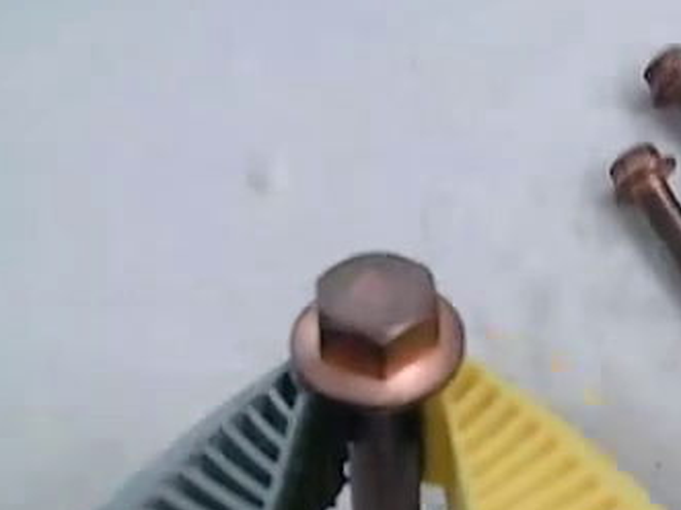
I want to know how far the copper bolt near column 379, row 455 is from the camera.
About 12.7cm.
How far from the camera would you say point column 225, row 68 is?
About 37.4cm.
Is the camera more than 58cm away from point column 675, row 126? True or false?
False.
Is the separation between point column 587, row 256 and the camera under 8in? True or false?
False.
